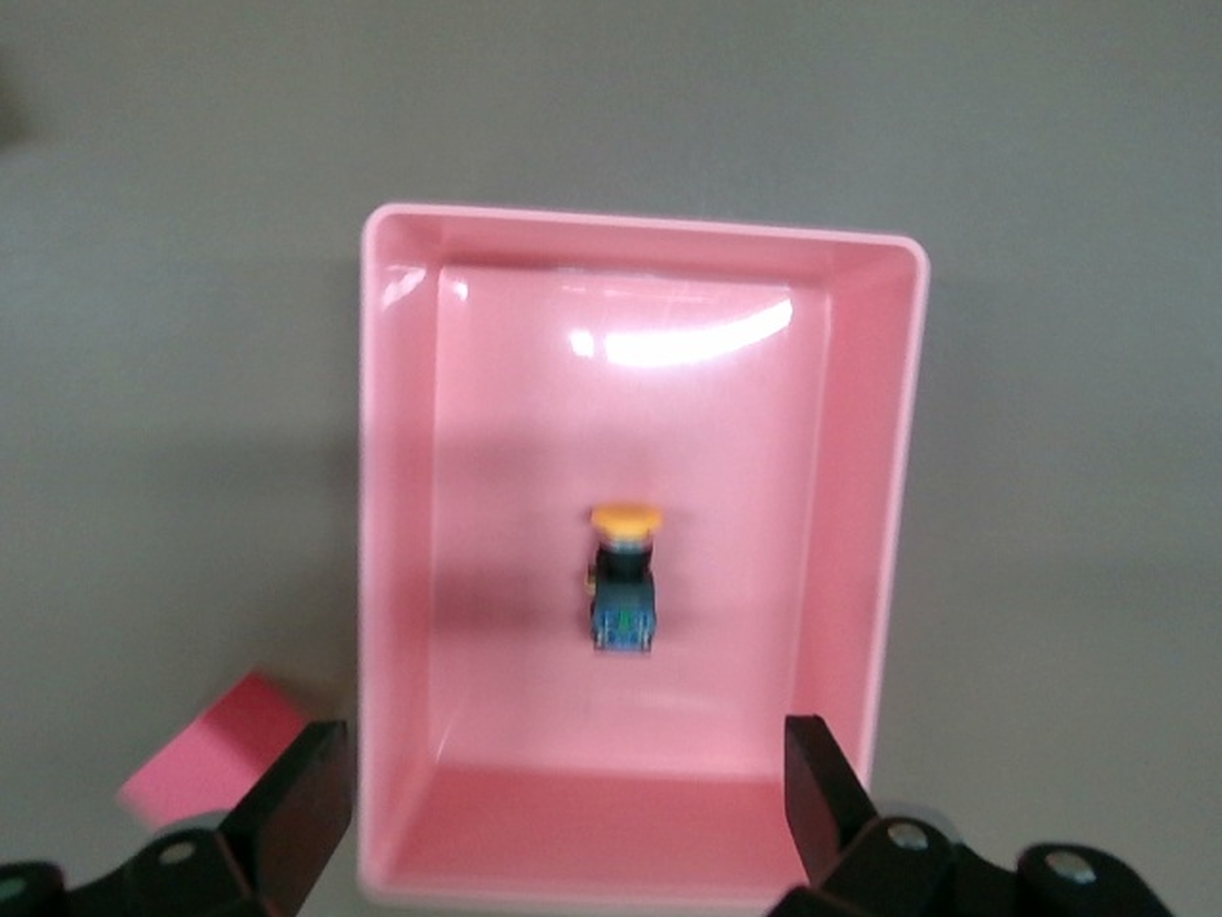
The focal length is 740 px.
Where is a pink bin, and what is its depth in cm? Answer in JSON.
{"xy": [562, 363], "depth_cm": 41.3}
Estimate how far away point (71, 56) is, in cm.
38.7
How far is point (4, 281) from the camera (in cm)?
40.5
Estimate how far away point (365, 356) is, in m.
0.32
